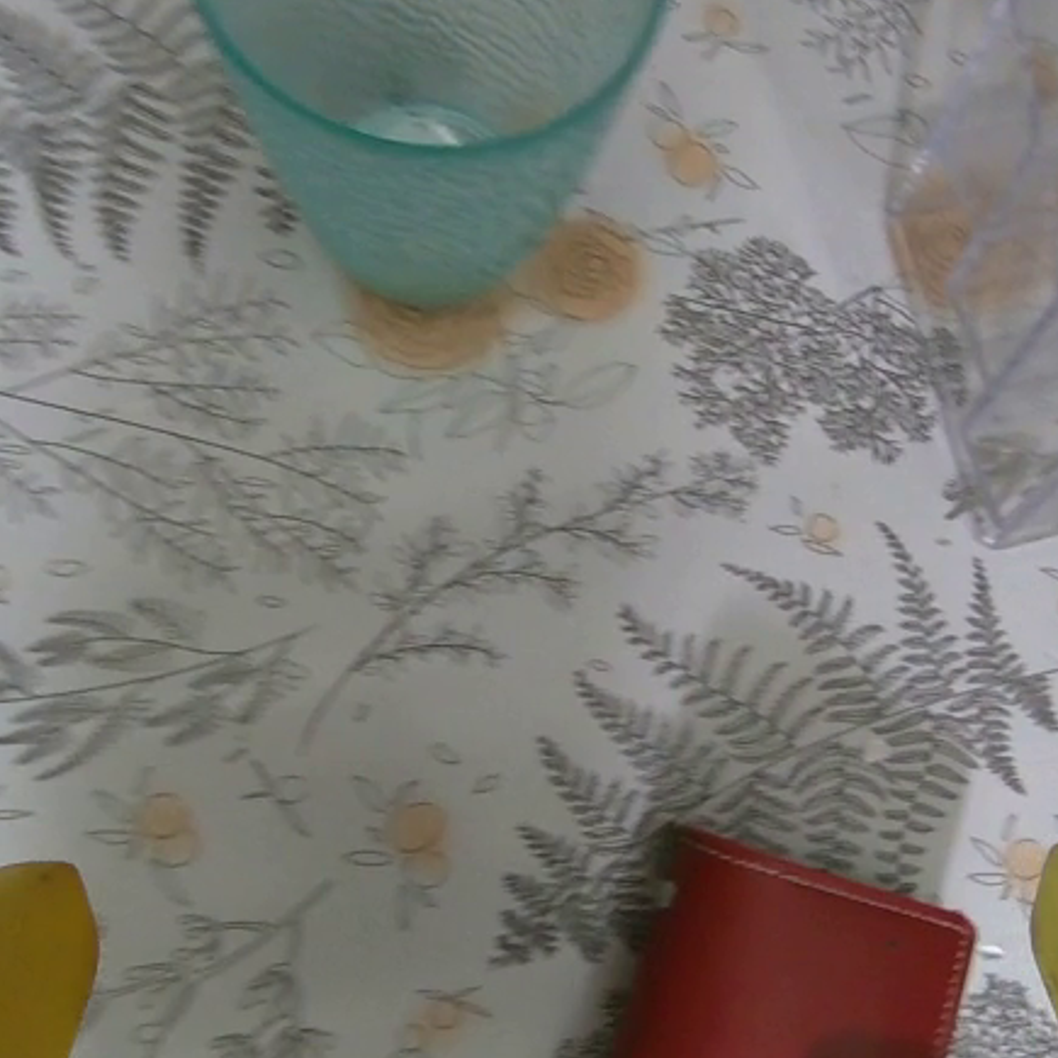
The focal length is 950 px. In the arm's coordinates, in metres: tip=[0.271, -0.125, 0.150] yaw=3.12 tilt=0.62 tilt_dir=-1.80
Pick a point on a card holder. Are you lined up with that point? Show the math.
Card holder: at (791, 1013)
Going straight down, the gripper lands at: (476, 784)
Error right in the image ≈ 0.069 m
Error up in the image ≈ -0.050 m
Image right, in the arm's axes = (cos(yaw), sin(yaw)) = (cos(3.12), sin(3.12)) = (-1.000, 0.022)
Image up, in the arm's axes = (-sin(yaw), cos(yaw)) = (-0.022, -1.000)
Move = error right · image right + error up · image up = 0.069 · (-1.000, 0.022) + (-0.050) · (-0.022, -1.000) = (-0.068, 0.052) m
Target = tip + move = (0.271, -0.125) + (-0.068, 0.052) = (0.203, -0.073) m
Length of the move = √((-0.068)² + 0.052²) = 0.086 m
Lined up (within 0.02 m)? 0.086 ≥ 0.02, so no
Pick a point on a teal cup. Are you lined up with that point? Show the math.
Teal cup: at (429, 108)
Going straight down, the gripper lands at: (476, 784)
Error right in the image ≈ -0.012 m
Error up in the image ≈ 0.168 m
Image right, in the arm's axes = (cos(yaw), sin(yaw)) = (cos(3.12), sin(3.12)) = (-1.000, 0.022)
Image up, in the arm's axes = (-sin(yaw), cos(yaw)) = (-0.022, -1.000)
Move = error right · image right + error up · image up = -0.012 · (-1.000, 0.022) + 0.168 · (-0.022, -1.000) = (0.008, -0.168) m
Target = tip + move = (0.271, -0.125) + (0.008, -0.168) = (0.279, -0.293) m
Length of the move = √(0.008² + (-0.168)²) = 0.168 m
Lined up (within 0.02 m)? 0.168 ≥ 0.02, so no
